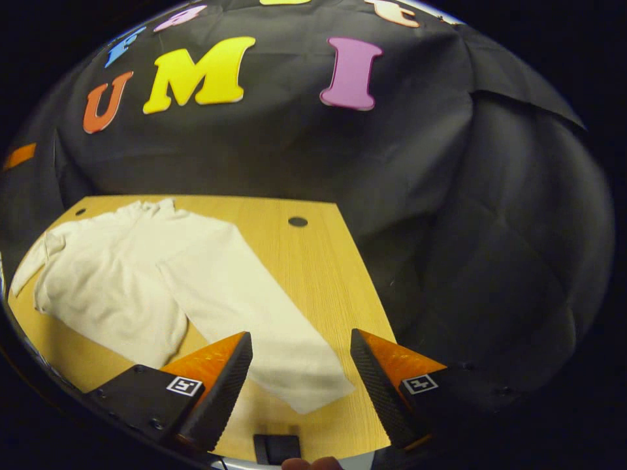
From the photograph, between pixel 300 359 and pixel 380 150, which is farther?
pixel 380 150

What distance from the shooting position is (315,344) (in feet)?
0.77

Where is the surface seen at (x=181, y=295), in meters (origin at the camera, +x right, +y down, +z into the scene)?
(-0.192, 0.099, 0.249)

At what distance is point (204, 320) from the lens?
0.23m

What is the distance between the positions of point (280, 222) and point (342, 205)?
9.60 inches

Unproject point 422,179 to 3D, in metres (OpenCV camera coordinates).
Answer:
(0.351, -0.204, 0.587)

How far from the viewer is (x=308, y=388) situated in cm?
17.8

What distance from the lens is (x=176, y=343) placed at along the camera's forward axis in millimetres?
184

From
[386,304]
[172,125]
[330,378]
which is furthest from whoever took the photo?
[386,304]

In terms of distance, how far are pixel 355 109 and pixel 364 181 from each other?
0.26m

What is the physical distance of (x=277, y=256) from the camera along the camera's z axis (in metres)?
0.39

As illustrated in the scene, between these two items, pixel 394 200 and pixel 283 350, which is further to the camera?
pixel 394 200

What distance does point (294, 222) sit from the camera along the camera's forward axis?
1.721 feet

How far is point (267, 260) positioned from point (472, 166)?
2.165ft

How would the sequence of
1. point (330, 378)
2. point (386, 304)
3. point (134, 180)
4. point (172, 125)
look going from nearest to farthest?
point (330, 378)
point (172, 125)
point (134, 180)
point (386, 304)

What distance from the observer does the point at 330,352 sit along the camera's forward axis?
0.739 feet

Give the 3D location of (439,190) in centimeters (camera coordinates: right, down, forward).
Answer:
(41.7, -16.7, 58.9)

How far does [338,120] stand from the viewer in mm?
502

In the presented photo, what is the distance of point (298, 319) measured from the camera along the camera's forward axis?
0.874 feet

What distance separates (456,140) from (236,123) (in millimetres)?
685

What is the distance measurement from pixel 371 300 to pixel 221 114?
0.64 m

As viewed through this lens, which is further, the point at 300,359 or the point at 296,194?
the point at 296,194

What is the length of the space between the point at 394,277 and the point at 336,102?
28.78 inches
